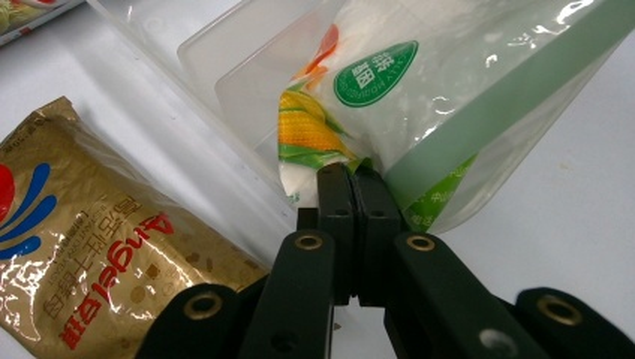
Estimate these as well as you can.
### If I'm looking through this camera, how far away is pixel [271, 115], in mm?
It's roughly 189 millimetres from the lens.

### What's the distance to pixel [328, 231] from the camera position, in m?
Close to 0.080 metres.

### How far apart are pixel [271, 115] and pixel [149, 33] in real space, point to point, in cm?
Around 10.0 centimetres, point to point.

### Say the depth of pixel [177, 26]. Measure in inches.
About 8.2 inches from the camera.

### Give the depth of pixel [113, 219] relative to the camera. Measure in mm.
Depth: 136 millimetres.

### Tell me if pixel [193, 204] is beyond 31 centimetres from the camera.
no

